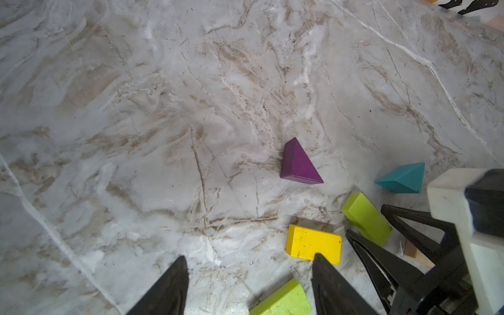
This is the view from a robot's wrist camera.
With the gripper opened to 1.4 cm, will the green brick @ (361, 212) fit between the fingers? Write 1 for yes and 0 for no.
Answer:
0
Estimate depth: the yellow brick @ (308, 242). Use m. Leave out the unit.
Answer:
0.196
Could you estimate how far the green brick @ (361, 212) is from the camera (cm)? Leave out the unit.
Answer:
21.5
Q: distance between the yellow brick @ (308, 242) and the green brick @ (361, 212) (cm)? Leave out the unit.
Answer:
7.7
